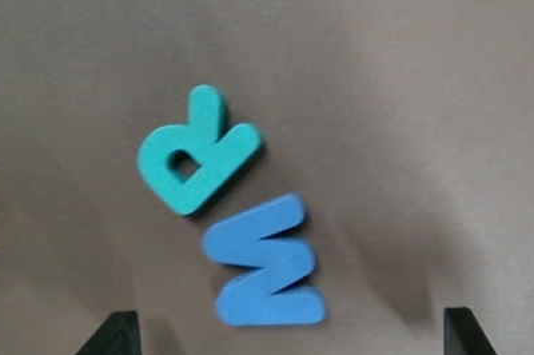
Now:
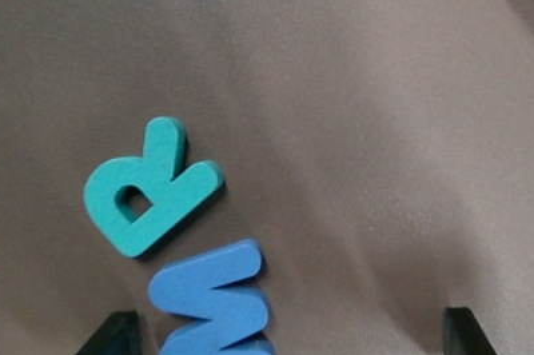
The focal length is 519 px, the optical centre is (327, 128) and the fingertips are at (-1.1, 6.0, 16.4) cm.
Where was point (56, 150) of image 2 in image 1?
[109, 123]
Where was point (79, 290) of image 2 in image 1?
[140, 249]
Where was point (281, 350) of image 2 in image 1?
[327, 292]
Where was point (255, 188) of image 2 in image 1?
[293, 145]
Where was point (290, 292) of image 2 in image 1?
[332, 240]
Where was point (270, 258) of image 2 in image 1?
[311, 208]
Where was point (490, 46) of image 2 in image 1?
out of view
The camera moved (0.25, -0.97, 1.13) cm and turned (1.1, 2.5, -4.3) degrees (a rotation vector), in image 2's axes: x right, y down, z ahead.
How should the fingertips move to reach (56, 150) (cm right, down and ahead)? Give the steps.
Match in image 1: (109, 123)
Lens distortion: small
Without the rotation = (109, 123) rotated by (-1.1, -2.5, 4.3) degrees = (83, 115)
Shift in y = 115 - 150 = -35 px
Pixels from centre = 115 - 128 = -13 px
Depth = (focal length × move down - pixels from centre × move ahead) / shift = (519 × (-0.97) - (-13) × 1.13) / (-35) = (-503.43 - (-14.69)) / (-35) = -488.74 / (-35) = 14.0 cm
Right of the camera = (x - centre x) × depth / focal length = (56 - 327) × 14.0 / 519 = -7.3 cm
Down from the camera = (y - centre y) × depth / focal length = (150 - 128) × 14.0 / 519 = 0.6 cm
From the fingertips = (right, down, depth) - fingertips = (-7.3, 0.6, 14.0) - (-1.1, 6.0, 16.4) = (-6.2, -5.4, -2.4) cm
If I closed now, would that point be between the fingertips? no
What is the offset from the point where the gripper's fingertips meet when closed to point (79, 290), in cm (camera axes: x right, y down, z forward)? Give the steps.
Match in image 1: (140, 249)
Lens distortion: small
Without the rotation = (140, 249) rotated by (-1.1, -2.5, 4.3) degrees = (104, 246)
Shift in y = 246 - 290 = -44 px
Pixels from centre = 246 - 128 = 118 px
Depth = (focal length × move down - pixels from centre × move ahead) / shift = (519 × (-0.97) - 118 × 1.13) / (-44) = (-503.43 - 133.34) / (-44) = -636.77 / (-44) = 14.5 cm
Right of the camera = (x - centre x) × depth / focal length = (79 - 327) × 14.5 / 519 = -6.9 cm
Down from the camera = (y - centre y) × depth / focal length = (290 - 128) × 14.5 / 519 = 4.5 cm
From the fingertips = (right, down, depth) - fingertips = (-6.9, 4.5, 14.5) - (-1.1, 6.0, 16.4) = (-5.8, -1.5, -1.9) cm
If I closed now, would that point be between the fingertips? no
